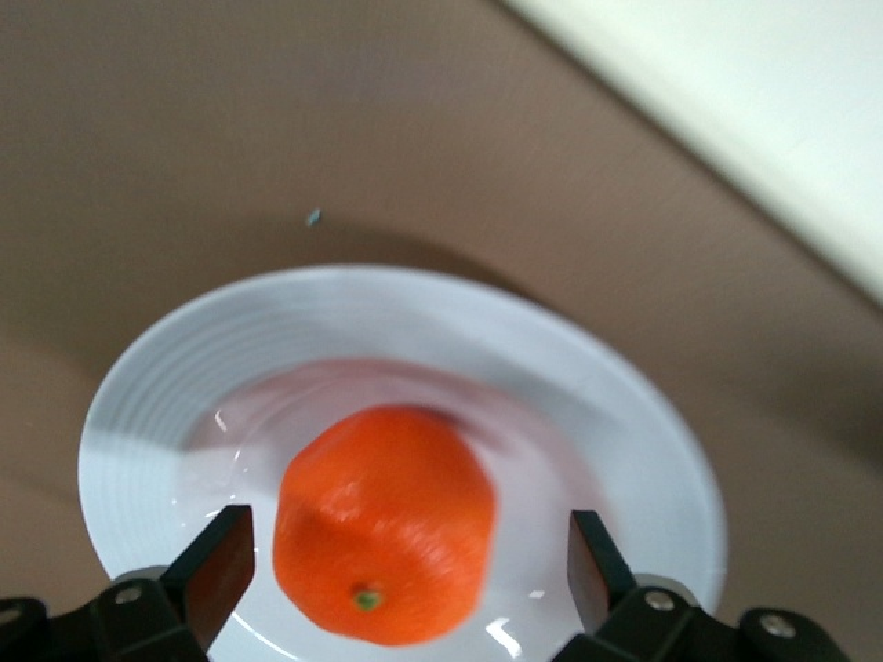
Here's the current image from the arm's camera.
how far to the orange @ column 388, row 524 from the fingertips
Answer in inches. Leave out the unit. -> 0.9
